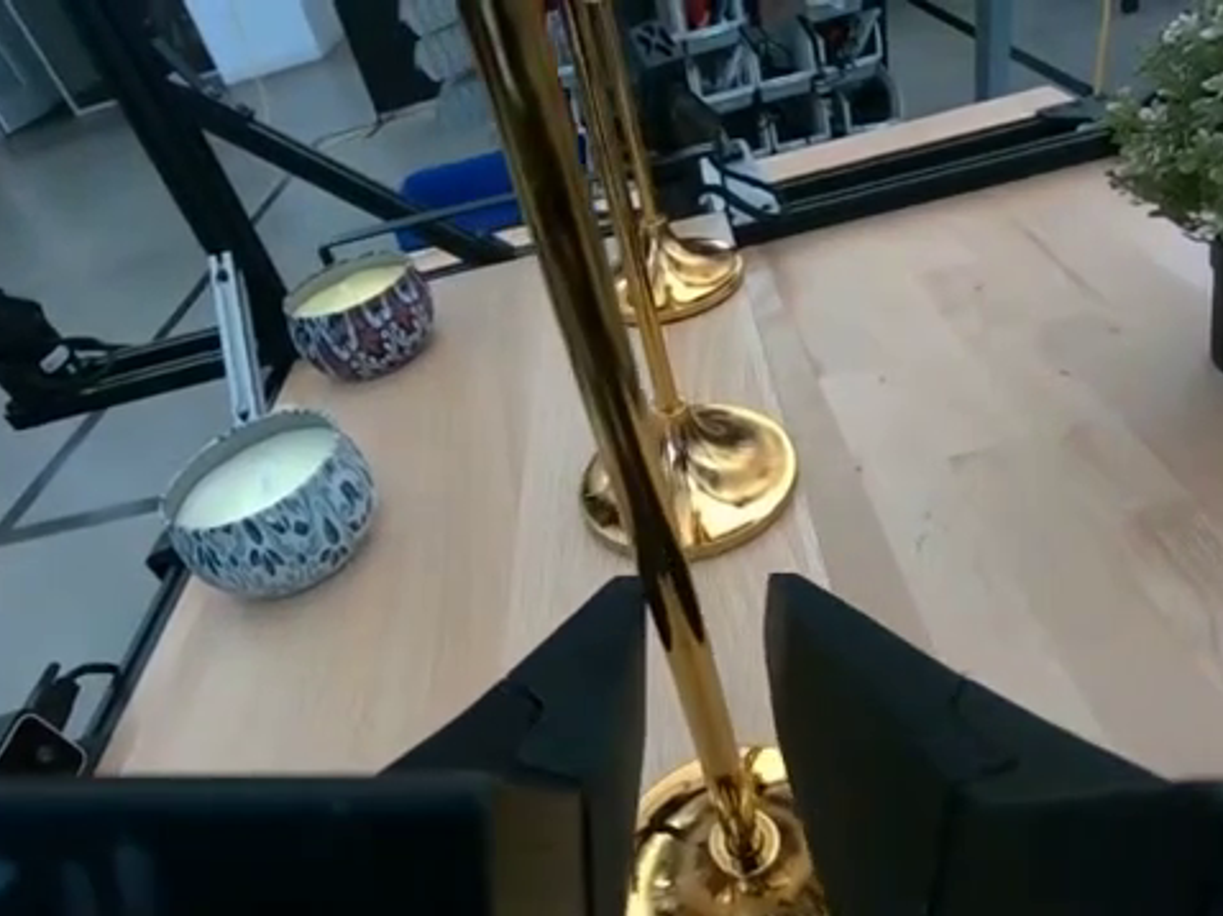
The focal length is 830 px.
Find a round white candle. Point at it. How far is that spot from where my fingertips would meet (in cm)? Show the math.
Where the fingertips would meet: at (702, 605), depth ≈ 10.9 cm
Round white candle: at (269, 469), depth ≈ 26.5 cm
Forward = object depth - fingertip depth = 26.5 - 10.9 = 15.6 cm
Right of the fingertips ≈ -12.4 cm
Down from the fingertips ≈ -1.7 cm
Straight-line distance = √(forward² + right² + down²) = √(15.6² + (-12.4)² + (-1.7)²) = 20.0 cm
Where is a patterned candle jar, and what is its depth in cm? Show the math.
Location: (359, 308)
Edge pixels: (296, 341), (432, 295)
Span in pixels = √((432 - 296)² + (341 - 295)²) = 144 px
True span ≈ 6.0 cm
Distance from the camera = focal length · true span / span in pixels = 830 · 6.0 / 144 = 34.6 cm
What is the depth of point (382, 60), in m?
4.552
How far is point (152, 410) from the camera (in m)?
2.677
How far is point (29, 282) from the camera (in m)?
3.990
